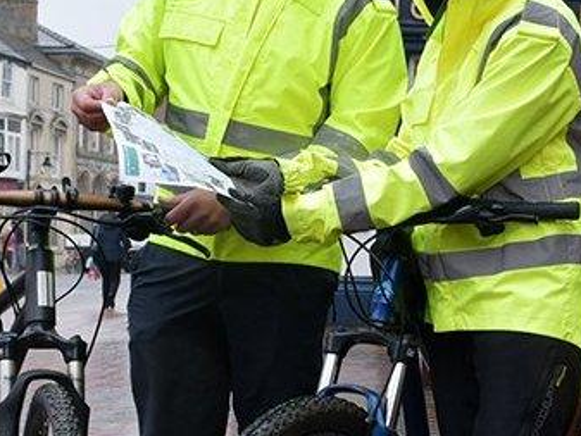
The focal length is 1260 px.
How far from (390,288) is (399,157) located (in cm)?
31

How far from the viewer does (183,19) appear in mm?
3180

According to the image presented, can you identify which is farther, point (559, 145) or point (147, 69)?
point (147, 69)

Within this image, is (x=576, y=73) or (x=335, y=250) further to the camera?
(x=335, y=250)

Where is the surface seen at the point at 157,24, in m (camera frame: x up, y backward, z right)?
(0.48, -3.25, -0.33)

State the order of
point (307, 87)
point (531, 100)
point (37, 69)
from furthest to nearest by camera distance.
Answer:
point (37, 69) → point (307, 87) → point (531, 100)

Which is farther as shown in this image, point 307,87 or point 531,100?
point 307,87

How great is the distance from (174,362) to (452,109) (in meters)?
0.99

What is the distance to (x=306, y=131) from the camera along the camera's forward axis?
3141 mm

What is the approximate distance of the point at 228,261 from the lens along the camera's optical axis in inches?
121

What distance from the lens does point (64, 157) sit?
5810cm

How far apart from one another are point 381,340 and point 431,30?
76cm

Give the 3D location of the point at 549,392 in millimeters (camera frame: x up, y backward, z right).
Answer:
(-358, -2531, 530)

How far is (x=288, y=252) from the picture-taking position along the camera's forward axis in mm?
3069

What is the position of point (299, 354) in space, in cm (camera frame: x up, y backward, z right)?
(-34, -316, 2)

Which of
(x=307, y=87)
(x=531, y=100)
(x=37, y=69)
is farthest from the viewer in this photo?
(x=37, y=69)

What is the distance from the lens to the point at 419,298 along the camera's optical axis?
2770 millimetres

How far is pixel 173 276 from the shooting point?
3.10 meters

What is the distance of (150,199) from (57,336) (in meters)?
0.36

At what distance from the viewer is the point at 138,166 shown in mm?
2381

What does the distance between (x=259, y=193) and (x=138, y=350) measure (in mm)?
802

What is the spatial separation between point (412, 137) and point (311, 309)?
0.56 m

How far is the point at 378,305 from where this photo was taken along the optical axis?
277 centimetres
